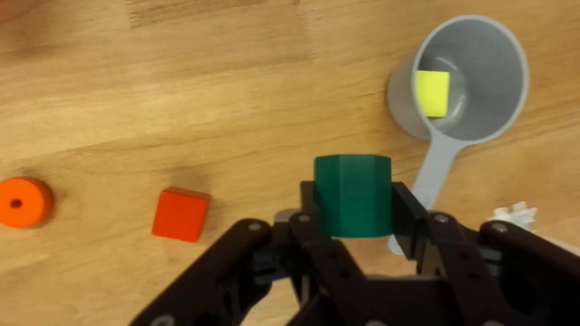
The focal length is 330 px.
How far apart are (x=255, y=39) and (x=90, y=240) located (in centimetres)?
20.0

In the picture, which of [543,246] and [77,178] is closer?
[543,246]

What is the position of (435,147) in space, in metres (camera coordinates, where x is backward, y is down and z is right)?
(-0.227, -0.012, 0.098)

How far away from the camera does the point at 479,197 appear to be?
29.8 centimetres

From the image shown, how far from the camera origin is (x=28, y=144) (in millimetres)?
242

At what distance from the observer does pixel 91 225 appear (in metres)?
0.252

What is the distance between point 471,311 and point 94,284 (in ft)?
0.885

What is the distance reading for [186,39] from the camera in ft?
0.833

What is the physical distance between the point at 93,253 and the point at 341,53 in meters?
0.250

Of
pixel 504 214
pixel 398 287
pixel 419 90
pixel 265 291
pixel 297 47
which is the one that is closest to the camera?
pixel 398 287

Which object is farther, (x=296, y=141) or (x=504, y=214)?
(x=504, y=214)

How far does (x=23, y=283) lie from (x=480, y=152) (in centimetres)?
38.4

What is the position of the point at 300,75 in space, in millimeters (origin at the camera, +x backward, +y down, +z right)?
(-268, -72, 7)

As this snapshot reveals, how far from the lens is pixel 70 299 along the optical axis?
253 mm

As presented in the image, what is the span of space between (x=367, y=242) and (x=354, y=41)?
0.170 metres

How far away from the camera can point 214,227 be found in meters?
0.265

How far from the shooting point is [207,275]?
94 millimetres

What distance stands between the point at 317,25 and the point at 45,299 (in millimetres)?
298

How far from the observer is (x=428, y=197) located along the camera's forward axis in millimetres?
229

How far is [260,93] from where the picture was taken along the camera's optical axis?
264 mm

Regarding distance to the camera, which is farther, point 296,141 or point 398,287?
point 296,141

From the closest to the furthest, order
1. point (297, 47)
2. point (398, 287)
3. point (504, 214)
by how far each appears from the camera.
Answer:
point (398, 287) → point (297, 47) → point (504, 214)

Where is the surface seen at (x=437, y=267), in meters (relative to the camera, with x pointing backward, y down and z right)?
(-0.101, 0.031, 0.044)
